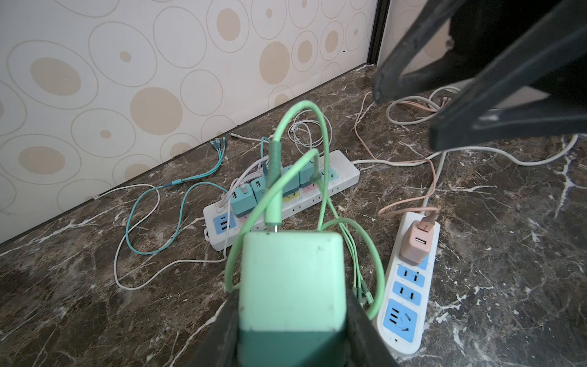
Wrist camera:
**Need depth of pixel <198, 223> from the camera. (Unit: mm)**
Pixel <198, 223> sits about 396 millimetres away.

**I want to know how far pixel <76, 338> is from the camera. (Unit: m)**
Somewhere near 0.294 metres.

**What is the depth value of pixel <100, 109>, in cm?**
I'd say 41.6 centimetres.

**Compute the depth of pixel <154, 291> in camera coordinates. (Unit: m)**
Around 0.325 metres.

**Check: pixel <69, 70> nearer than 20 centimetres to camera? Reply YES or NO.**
NO

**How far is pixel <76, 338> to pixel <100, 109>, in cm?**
Estimated: 37.7 centimetres.

